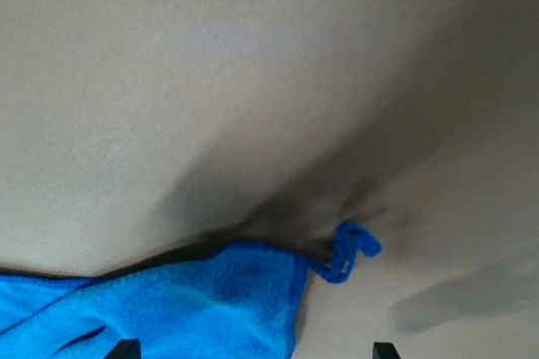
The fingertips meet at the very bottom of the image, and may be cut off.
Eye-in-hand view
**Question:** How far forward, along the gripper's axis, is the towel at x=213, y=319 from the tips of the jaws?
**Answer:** About 1.5 cm, forward only.

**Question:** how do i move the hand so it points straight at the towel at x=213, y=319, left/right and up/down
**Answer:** Adjust 2.2 cm to the left and 0.7 cm up.

